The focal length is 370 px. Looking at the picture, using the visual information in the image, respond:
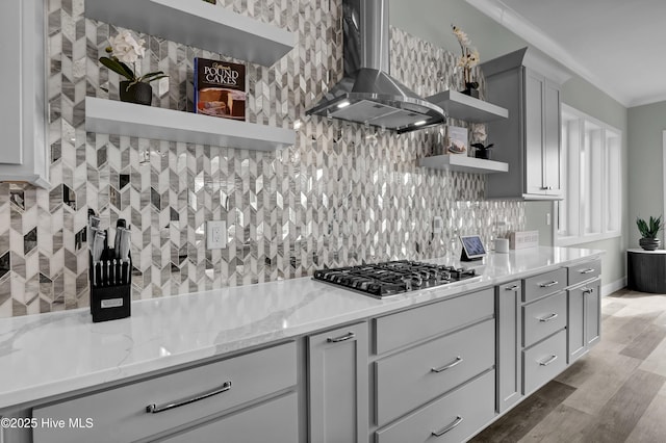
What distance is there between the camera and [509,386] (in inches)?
81.7

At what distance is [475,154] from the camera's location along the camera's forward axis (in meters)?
3.01

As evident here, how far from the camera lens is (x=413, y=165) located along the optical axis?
2.55 meters

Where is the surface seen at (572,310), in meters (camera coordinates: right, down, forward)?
(1.73, 0.64, 2.68)

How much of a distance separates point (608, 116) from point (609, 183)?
38.5 inches

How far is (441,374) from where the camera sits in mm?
1659

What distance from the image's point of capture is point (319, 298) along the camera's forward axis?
4.94ft

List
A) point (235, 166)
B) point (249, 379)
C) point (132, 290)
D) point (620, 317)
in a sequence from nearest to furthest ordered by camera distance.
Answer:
point (249, 379)
point (132, 290)
point (235, 166)
point (620, 317)

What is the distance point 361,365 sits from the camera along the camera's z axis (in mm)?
1358

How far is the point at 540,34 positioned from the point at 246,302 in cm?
401

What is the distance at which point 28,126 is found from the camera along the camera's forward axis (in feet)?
3.21

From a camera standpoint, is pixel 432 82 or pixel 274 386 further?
pixel 432 82

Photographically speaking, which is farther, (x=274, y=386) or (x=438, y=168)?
(x=438, y=168)

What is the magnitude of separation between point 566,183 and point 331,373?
15.5ft

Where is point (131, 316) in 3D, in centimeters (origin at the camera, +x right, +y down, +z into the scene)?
(-68, 32, 126)

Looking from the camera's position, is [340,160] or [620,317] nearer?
[340,160]

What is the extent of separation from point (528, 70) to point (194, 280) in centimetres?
296

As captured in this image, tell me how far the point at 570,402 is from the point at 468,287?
1461 millimetres

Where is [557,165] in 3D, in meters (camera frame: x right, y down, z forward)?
(1.99, -0.49, 3.29)

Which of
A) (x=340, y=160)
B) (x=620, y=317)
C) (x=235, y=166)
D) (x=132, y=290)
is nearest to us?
(x=132, y=290)

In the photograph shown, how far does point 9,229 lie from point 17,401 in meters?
0.75

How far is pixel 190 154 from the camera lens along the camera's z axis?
1635 millimetres

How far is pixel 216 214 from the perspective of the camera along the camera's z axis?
1.70 meters
